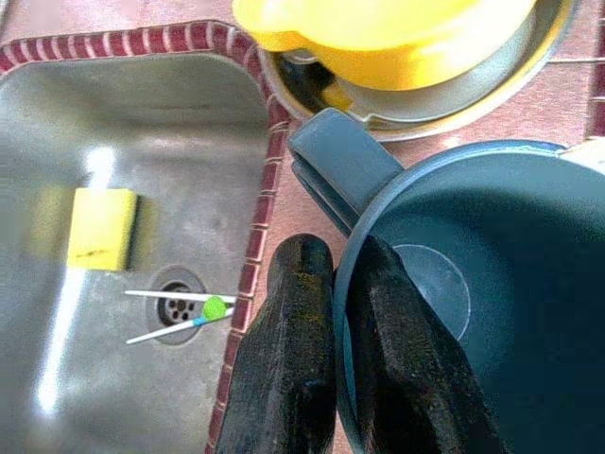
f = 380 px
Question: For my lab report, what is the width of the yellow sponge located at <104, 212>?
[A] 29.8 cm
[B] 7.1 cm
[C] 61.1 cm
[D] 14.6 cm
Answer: [B]

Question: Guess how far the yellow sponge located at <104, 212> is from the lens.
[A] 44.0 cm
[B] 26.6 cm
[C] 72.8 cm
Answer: [A]

